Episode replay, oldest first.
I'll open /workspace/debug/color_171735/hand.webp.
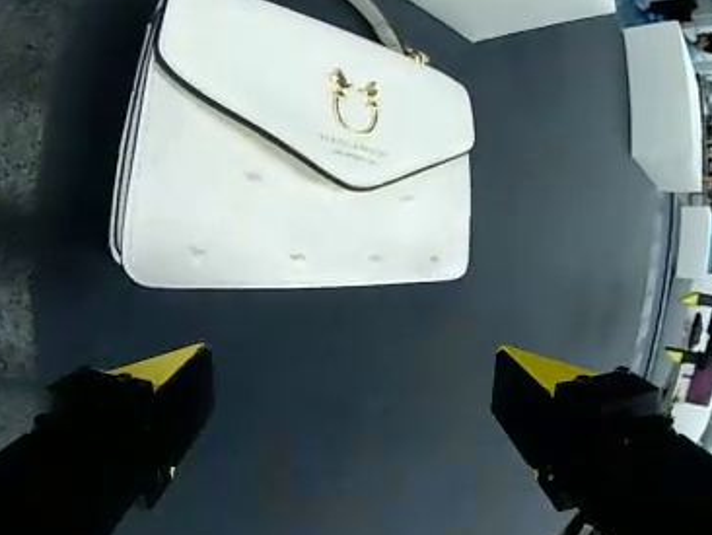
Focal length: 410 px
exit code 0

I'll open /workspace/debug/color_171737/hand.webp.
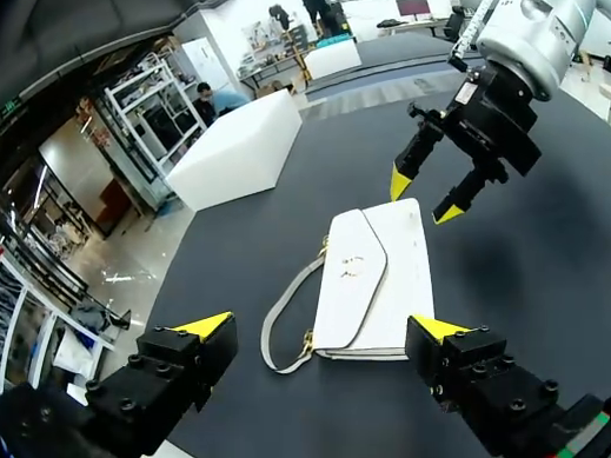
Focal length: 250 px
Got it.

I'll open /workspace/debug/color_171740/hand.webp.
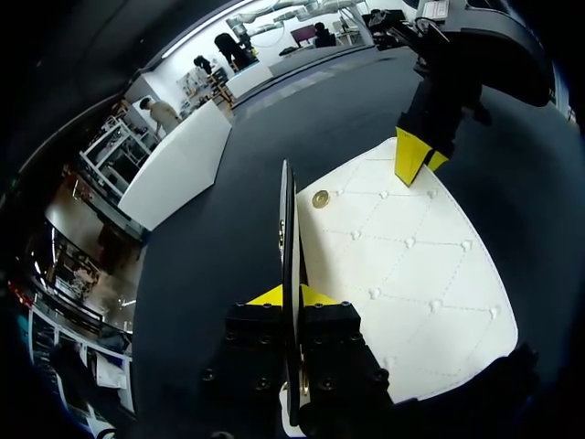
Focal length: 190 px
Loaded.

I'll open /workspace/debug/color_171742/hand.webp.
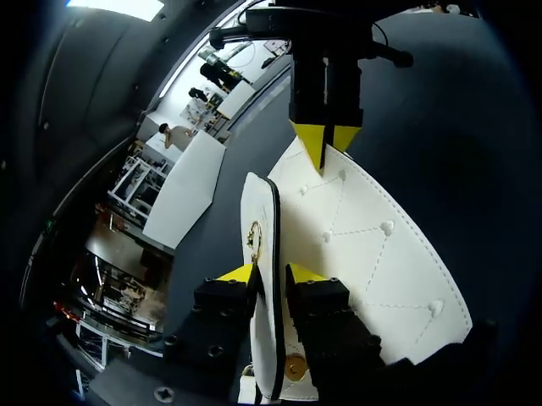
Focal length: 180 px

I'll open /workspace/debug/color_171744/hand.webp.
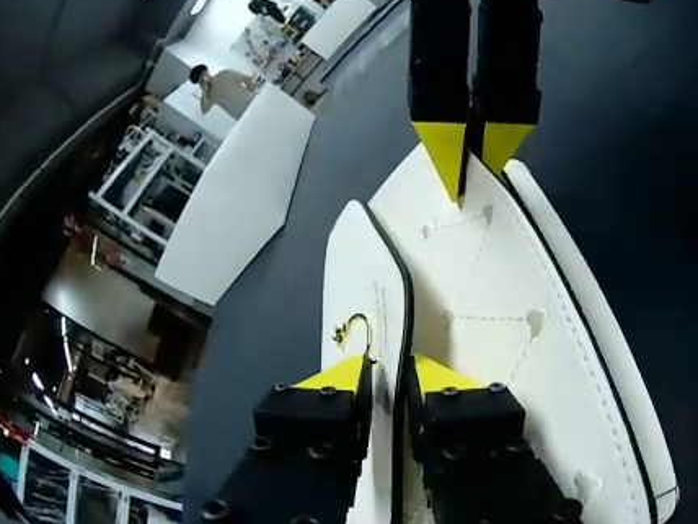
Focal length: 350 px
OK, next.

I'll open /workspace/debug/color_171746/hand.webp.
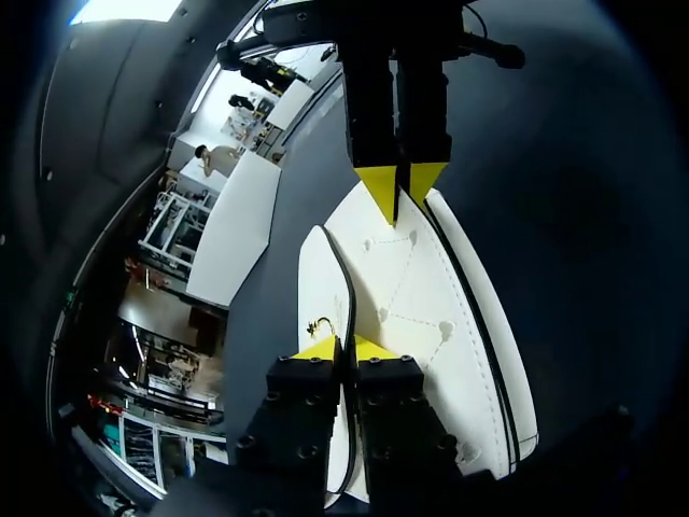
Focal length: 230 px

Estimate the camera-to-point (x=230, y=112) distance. 417.3cm
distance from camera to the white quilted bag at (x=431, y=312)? 10.0cm
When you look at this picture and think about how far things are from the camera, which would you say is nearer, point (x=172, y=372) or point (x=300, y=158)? point (x=300, y=158)
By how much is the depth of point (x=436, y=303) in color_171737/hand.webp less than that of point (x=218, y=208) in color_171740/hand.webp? 8.5cm
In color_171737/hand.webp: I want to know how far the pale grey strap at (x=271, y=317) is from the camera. 36.2cm
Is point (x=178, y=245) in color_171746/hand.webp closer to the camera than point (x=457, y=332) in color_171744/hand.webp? no
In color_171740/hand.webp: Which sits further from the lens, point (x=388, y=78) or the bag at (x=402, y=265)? point (x=388, y=78)
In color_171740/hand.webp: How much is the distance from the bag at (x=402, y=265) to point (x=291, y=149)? 30.4cm
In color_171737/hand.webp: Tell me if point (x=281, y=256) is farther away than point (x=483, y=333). yes
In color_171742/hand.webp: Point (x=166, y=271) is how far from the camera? 364.4cm
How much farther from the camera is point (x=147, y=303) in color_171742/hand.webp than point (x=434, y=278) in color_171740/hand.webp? 275.2cm
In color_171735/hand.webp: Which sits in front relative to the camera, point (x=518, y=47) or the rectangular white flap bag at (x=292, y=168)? the rectangular white flap bag at (x=292, y=168)
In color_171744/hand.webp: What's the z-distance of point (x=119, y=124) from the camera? 395.0cm
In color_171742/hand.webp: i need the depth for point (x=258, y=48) 359.3cm
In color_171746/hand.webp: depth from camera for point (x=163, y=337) 294.7cm
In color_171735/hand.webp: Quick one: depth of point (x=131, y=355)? 19.9cm
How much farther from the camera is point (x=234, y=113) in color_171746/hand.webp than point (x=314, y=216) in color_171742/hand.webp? 408.8cm
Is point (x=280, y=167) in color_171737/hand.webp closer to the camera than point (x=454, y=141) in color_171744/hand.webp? no
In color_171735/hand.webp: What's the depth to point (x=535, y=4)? 23.4cm
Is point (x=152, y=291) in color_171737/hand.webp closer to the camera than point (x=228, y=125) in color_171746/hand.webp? yes
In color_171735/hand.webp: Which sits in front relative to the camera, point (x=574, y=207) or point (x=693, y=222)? point (x=574, y=207)
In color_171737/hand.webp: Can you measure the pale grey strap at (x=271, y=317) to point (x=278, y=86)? 534.8cm
